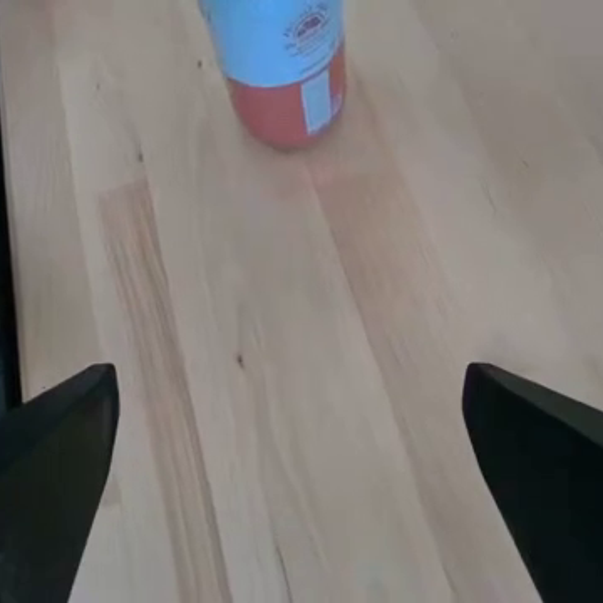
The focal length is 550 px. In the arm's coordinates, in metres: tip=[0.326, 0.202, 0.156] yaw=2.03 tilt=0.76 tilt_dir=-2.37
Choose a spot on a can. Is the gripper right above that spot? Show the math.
Can: at (277, 36)
Where the gripper would land: (364, 457)
Gap right in the image ≈ -0.019 m
Gap up in the image ≈ 0.168 m
Image right, in the arm's axes = (cos(yaw), sin(yaw)) = (cos(2.03), sin(2.03)) = (-0.443, 0.896)
Image up, in the arm's axes = (-sin(yaw), cos(yaw)) = (-0.896, -0.443)
Move = gap right × image right + gap up × image up = -0.019 × (-0.443, 0.896) + 0.168 × (-0.896, -0.443) = (-0.142, -0.091) m
New position = tip + move = (0.326, 0.202) + (-0.142, -0.091) = (0.184, 0.111) m
Length of the move = √((-0.142)² + (-0.091)²) = 0.169 m
Lined up (within 0.02 m)? 0.169 ≥ 0.02, so no
